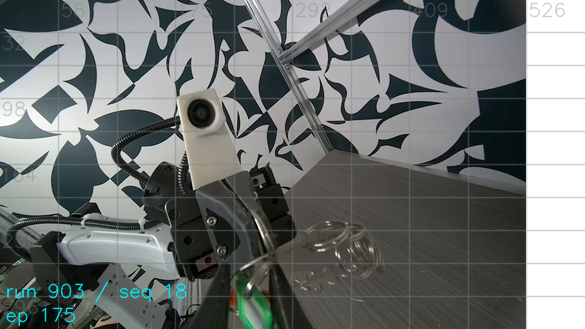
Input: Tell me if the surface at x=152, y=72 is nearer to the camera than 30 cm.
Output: No.
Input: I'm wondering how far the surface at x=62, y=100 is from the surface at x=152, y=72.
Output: About 26.9 cm.
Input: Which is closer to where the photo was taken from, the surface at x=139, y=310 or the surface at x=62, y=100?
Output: The surface at x=139, y=310.
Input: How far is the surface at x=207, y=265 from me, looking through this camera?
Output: About 15.4 cm.
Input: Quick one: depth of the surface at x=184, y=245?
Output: About 14.6 cm.
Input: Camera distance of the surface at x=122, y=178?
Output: About 64.6 cm.
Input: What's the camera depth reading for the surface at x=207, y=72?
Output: About 65.8 cm.
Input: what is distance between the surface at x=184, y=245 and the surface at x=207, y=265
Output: About 2.6 cm.
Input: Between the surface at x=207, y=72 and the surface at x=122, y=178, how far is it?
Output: About 46.0 cm.
